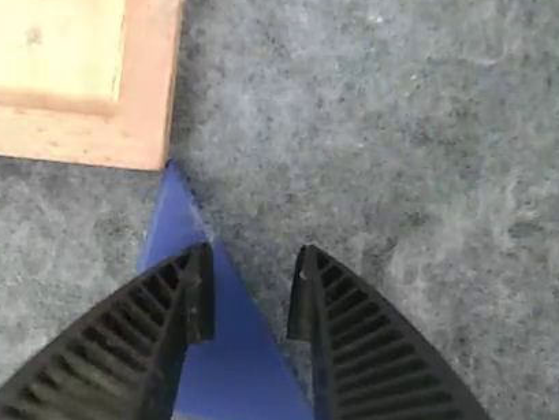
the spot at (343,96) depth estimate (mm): 136
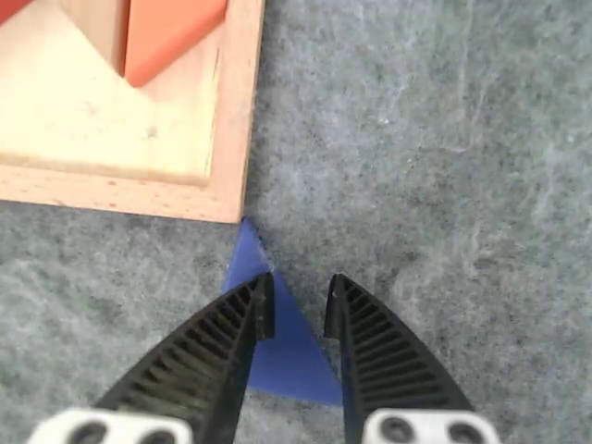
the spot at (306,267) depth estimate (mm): 137
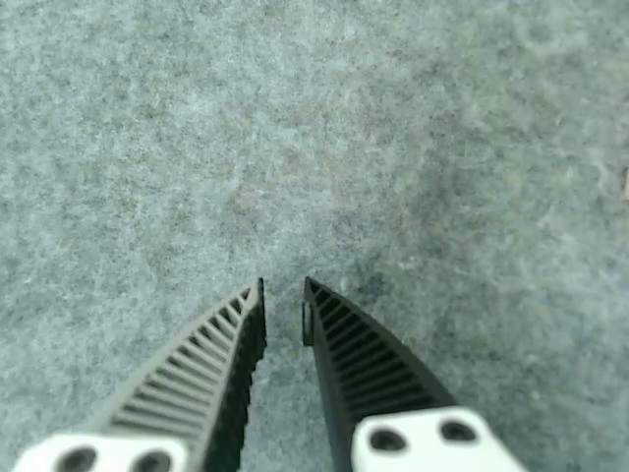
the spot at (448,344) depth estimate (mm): 142
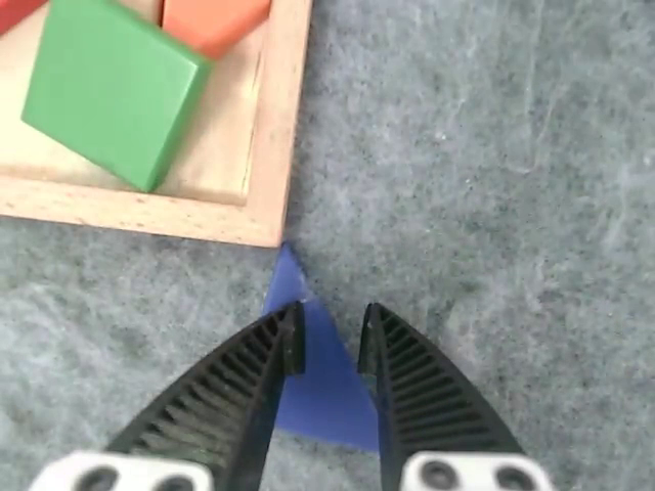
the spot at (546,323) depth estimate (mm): 140
